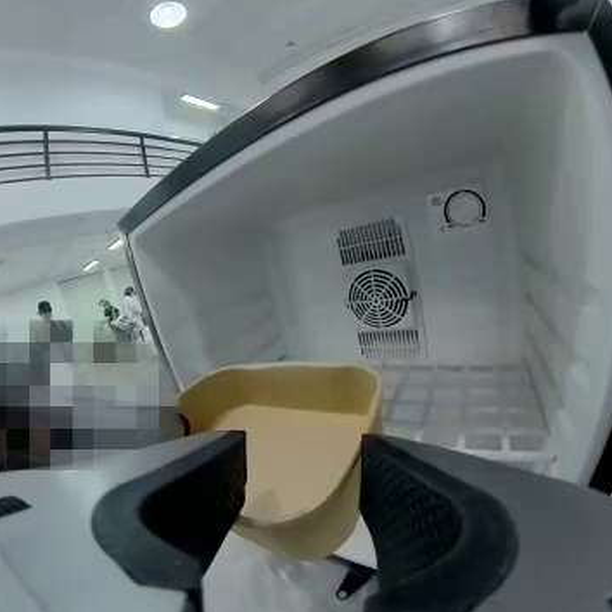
- The round fan grille at (384, 294): how wide in centimetres?
= 8.2
- For this image, determine the depth of the round fan grille at (384, 294). [centimetres]
= 32.6
